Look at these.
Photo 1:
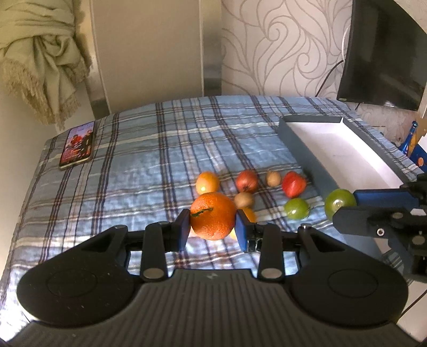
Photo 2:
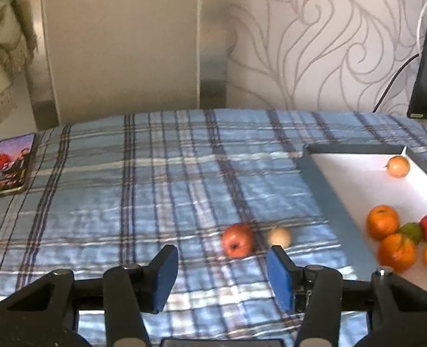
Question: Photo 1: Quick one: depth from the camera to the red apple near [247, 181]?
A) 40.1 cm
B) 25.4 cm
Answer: B) 25.4 cm

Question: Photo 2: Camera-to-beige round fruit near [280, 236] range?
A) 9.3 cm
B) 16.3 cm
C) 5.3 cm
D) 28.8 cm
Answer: D) 28.8 cm

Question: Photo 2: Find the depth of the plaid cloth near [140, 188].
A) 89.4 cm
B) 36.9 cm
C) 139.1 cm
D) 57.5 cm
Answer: B) 36.9 cm

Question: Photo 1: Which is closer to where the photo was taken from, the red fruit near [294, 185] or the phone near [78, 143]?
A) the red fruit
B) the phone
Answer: A) the red fruit

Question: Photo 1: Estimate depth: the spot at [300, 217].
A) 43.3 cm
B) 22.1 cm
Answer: B) 22.1 cm

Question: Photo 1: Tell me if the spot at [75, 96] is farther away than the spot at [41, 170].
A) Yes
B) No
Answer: A) Yes

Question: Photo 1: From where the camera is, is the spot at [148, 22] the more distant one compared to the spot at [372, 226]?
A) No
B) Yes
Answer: B) Yes

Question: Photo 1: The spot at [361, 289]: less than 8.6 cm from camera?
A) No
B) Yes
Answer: B) Yes

